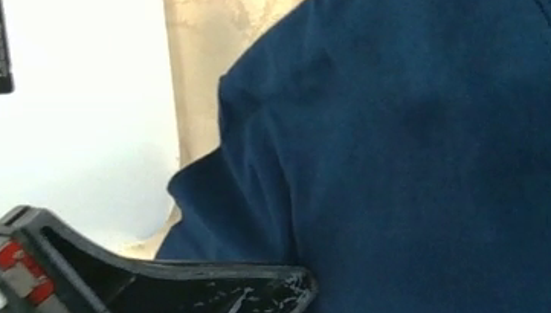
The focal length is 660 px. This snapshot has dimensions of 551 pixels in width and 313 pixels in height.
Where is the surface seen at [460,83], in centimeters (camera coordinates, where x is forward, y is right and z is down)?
(19.5, 5.2, -2.0)

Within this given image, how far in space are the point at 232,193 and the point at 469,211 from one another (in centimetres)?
13.4

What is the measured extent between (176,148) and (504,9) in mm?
219

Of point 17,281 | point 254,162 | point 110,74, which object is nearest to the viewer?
point 17,281

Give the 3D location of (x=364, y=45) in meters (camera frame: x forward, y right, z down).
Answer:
(0.224, 0.028, -0.035)

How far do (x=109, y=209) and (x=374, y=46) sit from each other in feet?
0.60

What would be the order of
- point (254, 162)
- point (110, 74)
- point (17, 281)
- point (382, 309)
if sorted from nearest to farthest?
1. point (17, 281)
2. point (382, 309)
3. point (254, 162)
4. point (110, 74)

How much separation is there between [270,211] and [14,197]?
0.398 ft

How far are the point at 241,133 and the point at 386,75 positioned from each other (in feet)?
0.30

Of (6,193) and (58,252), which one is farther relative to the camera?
(6,193)

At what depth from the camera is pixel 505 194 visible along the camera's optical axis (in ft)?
0.61

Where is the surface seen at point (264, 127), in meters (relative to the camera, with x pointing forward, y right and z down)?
(0.277, -0.005, -0.011)

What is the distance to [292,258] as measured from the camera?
27.5 centimetres

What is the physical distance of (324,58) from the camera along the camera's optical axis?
24.1cm

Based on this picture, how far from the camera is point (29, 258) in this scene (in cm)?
19.4

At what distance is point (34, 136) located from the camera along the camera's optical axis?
0.31 meters

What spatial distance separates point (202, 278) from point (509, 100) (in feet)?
0.39

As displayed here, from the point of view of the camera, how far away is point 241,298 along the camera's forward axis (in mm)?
245

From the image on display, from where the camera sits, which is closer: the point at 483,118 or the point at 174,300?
the point at 483,118

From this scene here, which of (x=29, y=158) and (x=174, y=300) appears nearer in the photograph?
(x=174, y=300)

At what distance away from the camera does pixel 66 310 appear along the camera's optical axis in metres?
0.20

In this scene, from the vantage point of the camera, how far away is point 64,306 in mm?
195

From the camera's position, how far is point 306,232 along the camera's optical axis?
26.7cm
